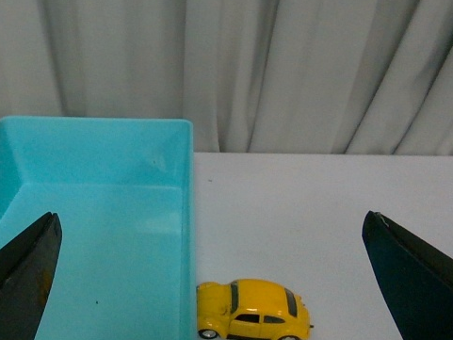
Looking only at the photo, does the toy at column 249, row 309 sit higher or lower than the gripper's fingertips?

lower

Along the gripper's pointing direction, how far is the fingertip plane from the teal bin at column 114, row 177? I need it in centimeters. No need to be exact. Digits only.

33

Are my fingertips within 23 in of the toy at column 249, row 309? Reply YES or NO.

YES

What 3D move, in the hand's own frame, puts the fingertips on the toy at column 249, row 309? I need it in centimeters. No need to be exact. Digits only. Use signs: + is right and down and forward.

[6, 21, 12]

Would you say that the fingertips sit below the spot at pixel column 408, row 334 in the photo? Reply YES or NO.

NO

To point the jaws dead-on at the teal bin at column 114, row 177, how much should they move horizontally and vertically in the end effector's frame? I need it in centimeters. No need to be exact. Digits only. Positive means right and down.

[-8, 23]

